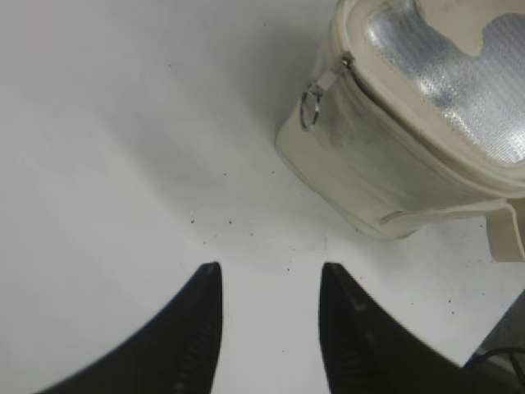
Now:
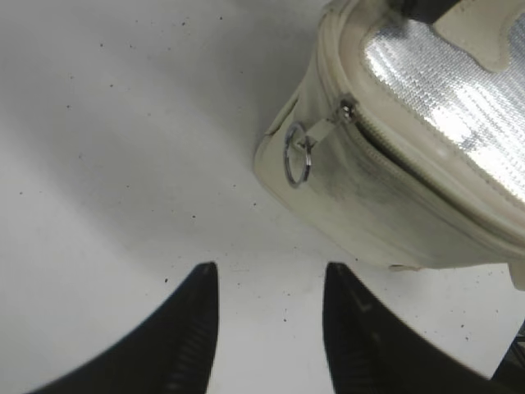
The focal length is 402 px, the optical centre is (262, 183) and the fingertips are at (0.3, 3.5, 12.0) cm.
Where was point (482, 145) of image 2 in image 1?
[452, 105]
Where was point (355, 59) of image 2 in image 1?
[358, 30]
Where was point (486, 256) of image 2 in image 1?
[451, 192]
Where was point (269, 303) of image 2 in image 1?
[276, 255]
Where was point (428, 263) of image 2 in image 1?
[406, 203]
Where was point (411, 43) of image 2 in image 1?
[404, 27]
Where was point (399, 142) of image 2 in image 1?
[382, 90]
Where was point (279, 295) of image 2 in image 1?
[285, 249]
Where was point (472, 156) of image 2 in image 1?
[443, 111]
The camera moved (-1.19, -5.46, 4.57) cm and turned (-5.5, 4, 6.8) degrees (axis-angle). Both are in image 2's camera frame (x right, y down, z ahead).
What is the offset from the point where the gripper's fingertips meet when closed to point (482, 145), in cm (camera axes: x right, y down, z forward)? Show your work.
Match in image 1: (452, 105)
Lens distortion: small
Without the rotation = (452, 105) rotated by (5.5, -4, -6.8) degrees = (410, 47)
Disparity in y = 47 - 145 = -98 px
Pixels from centre = 47 - 183 = -136 px
Depth = (focal length * move down - pixels from centre * move ahead) / disparity = (402 * (-5.46) - (-136) * 4.57) / (-98) = (-2194.92 - (-621.52)) / (-98) = -1573.4 / (-98) = 16.1 cm
Right of the camera = (x - centre x) * depth / focal length = (482 - 262) * 16.1 / 402 = 8.8 cm
Down from the camera = (y - centre y) * depth / focal length = (145 - 183) * 16.1 / 402 = -1.5 cm
Offset = (right, down, depth) - fingertips = (8.8, -1.5, 16.1) - (0.3, 3.5, 12.0) = (8.5, -5.0, 4.1) cm
Between the fingers? no
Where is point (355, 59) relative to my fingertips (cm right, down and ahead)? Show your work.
Match in image 1: (358, 30)
Lens distortion: small
Without the rotation = (358, 30) rotated by (5.5, -4, -6.8) degrees = (311, -23)
Disparity in y = -23 - 59 = -82 px
Pixels from centre = -23 - 183 = -206 px
Depth = (focal length * move down - pixels from centre * move ahead) / disparity = (402 * (-5.46) - (-206) * 4.57) / (-82) = (-2194.92 - (-941.42)) / (-82) = -1253.5 / (-82) = 15.3 cm
Right of the camera = (x - centre x) * depth / focal length = (355 - 262) * 15.3 / 402 = 3.5 cm
Down from the camera = (y - centre y) * depth / focal length = (59 - 183) * 15.3 / 402 = -4.7 cm
Offset = (right, down, depth) - fingertips = (3.5, -4.7, 15.3) - (0.3, 3.5, 12.0) = (3.2, -8.2, 3.3) cm
Between the fingers? no
